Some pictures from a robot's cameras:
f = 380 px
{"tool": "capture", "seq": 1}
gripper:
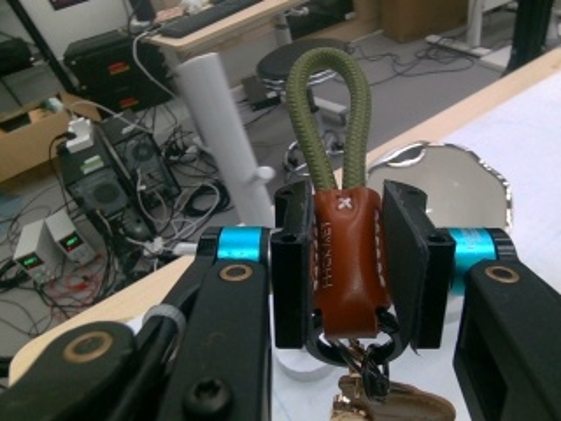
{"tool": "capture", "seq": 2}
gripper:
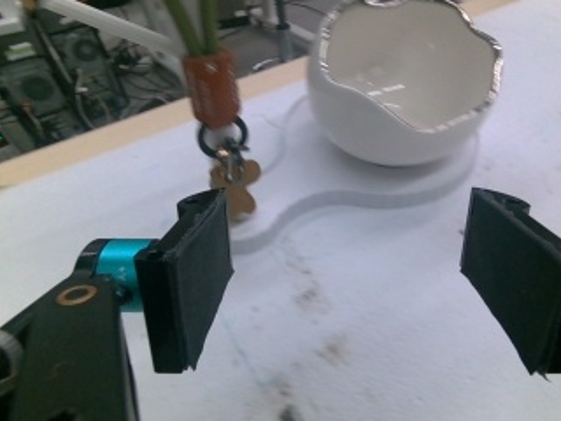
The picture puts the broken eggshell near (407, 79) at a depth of 31.6 cm.
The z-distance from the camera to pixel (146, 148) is 35.8 cm.
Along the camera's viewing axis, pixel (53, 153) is 39.7 cm out.
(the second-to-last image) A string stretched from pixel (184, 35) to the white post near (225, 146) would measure 128.6 cm.
